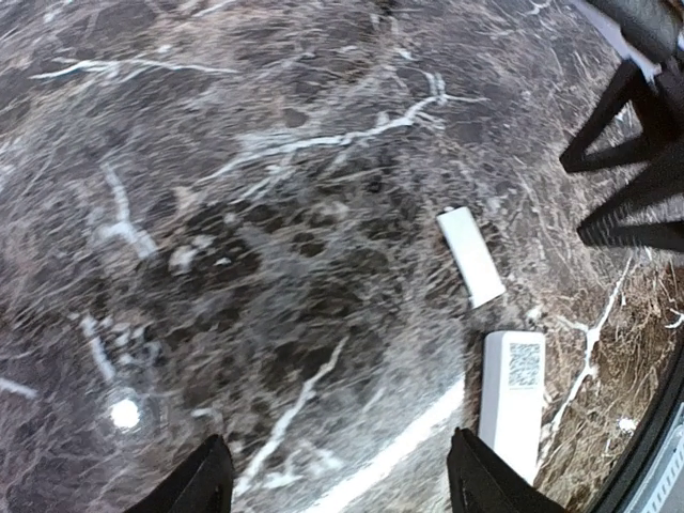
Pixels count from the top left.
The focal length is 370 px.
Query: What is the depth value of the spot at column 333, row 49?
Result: 9.6 inches.
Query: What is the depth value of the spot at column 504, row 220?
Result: 9.3 inches.
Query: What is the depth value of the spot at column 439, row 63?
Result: 10.3 inches.
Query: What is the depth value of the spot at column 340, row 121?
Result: 9.0 inches.
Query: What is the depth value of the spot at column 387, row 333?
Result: 7.9 inches.
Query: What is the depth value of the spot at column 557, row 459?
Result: 7.9 inches.
